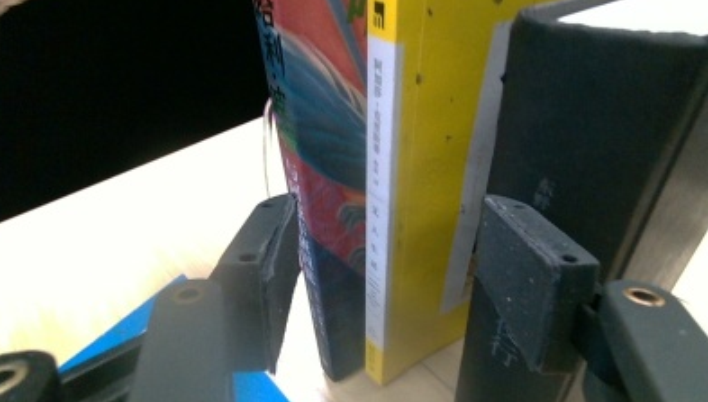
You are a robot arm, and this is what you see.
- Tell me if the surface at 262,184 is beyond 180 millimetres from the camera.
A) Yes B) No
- A
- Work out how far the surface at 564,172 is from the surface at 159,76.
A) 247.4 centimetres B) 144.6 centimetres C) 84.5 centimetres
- C
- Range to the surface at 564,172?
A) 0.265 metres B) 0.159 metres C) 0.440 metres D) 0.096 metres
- D
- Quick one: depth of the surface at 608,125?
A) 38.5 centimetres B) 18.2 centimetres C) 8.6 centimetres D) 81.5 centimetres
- C
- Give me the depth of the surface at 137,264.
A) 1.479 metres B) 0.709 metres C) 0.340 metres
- C
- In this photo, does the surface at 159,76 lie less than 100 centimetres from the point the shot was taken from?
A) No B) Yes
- B
